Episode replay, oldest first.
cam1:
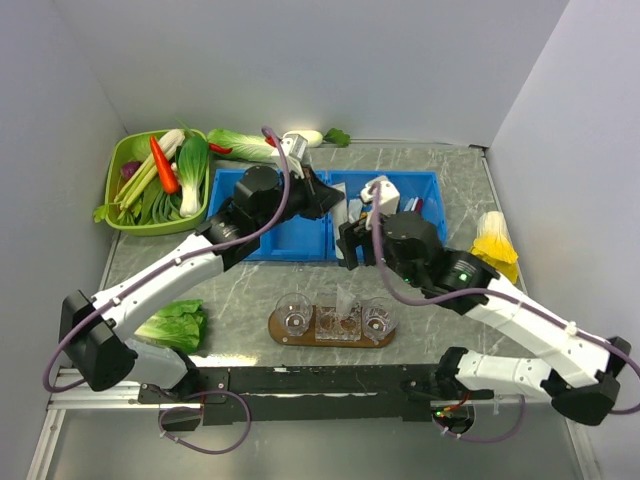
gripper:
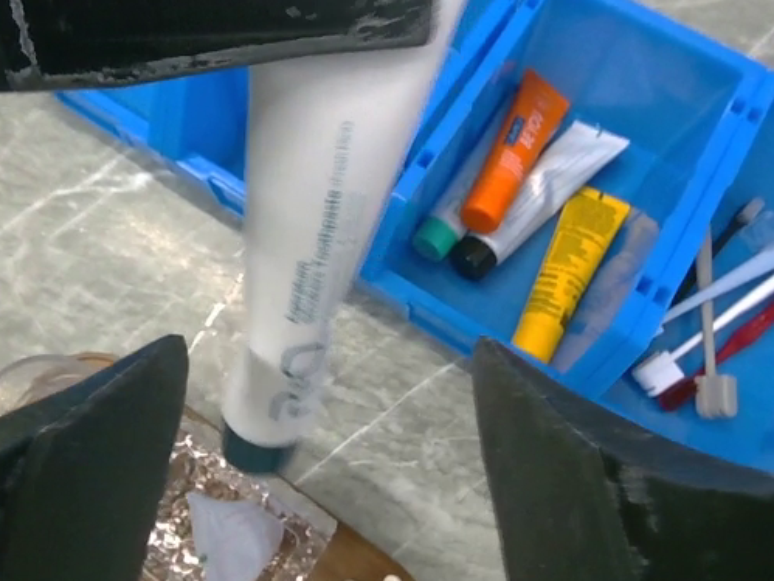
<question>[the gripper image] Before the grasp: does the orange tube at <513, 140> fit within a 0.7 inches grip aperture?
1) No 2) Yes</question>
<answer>1</answer>
